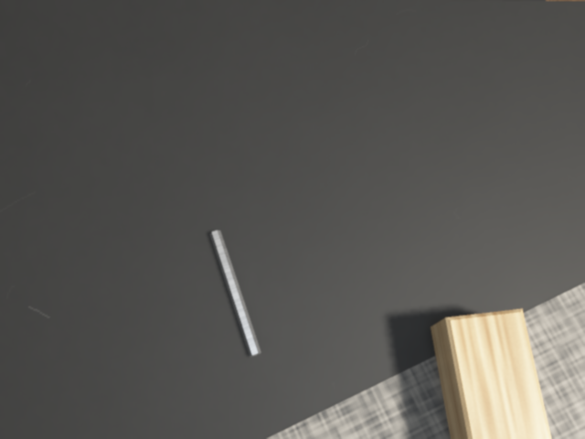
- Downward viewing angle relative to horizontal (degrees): 73°
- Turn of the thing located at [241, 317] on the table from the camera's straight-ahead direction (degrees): 16°
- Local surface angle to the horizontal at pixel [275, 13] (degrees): 0°
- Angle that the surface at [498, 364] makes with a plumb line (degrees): 90°
